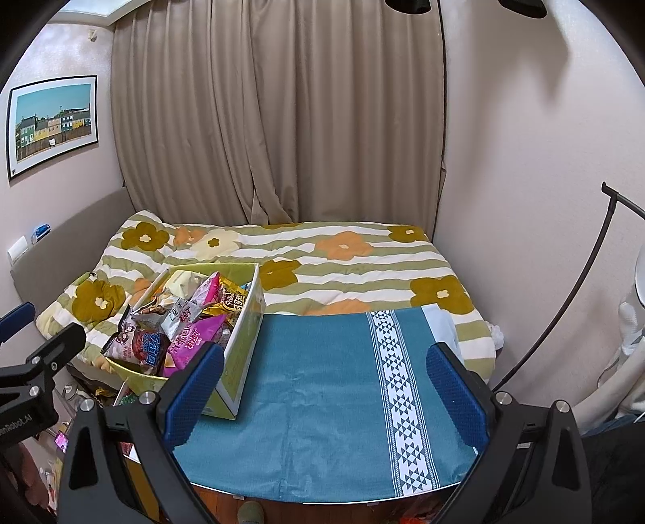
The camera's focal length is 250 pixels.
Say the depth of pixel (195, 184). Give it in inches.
roughly 54.2 inches

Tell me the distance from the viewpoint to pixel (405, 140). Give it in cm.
roughly 125.6 centimeters

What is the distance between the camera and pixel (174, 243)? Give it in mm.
roughly 1189 millimeters

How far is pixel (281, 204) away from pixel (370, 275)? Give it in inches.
roughly 30.5 inches

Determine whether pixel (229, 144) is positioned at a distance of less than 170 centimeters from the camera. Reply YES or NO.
YES

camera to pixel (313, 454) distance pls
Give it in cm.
roughly 30.3 centimeters

